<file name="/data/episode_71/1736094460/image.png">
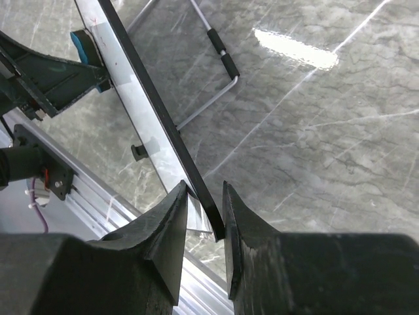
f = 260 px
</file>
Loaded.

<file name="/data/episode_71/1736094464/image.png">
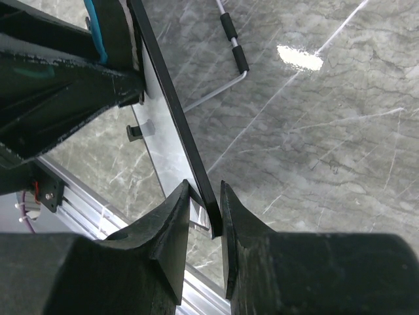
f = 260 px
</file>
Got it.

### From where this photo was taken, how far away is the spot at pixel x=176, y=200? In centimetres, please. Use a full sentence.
Measured from the camera, the spot at pixel x=176, y=200 is 11.1 cm away.

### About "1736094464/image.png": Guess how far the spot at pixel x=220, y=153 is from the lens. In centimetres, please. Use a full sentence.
Seen from the camera, the spot at pixel x=220, y=153 lies at a depth of 29.3 cm.

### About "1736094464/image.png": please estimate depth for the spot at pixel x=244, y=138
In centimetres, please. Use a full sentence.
The estimated depth of the spot at pixel x=244, y=138 from the camera is 27.6 cm.

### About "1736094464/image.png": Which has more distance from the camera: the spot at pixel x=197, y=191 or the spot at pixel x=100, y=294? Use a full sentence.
Of the two, the spot at pixel x=100, y=294 and the spot at pixel x=197, y=191, the farther is the spot at pixel x=197, y=191.

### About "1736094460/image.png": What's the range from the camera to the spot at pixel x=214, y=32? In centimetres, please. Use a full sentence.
From where the picture was taken, the spot at pixel x=214, y=32 is about 27.8 cm away.

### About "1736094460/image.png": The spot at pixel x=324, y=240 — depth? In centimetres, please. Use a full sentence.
The range from the camera to the spot at pixel x=324, y=240 is 3.3 cm.

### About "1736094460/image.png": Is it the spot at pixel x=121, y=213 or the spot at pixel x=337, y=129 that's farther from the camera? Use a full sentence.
From the camera's viewpoint, the farther of the spot at pixel x=121, y=213 and the spot at pixel x=337, y=129 is the spot at pixel x=121, y=213.

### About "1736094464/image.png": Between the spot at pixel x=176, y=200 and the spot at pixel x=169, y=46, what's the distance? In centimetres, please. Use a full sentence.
The distance separating the spot at pixel x=176, y=200 and the spot at pixel x=169, y=46 is roughly 24.8 cm.

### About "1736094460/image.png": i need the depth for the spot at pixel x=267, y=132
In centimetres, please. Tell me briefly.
The spot at pixel x=267, y=132 sits 26.6 cm from the camera.

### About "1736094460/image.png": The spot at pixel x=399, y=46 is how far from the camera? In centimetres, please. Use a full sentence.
The camera sees the spot at pixel x=399, y=46 at a depth of 20.0 cm.

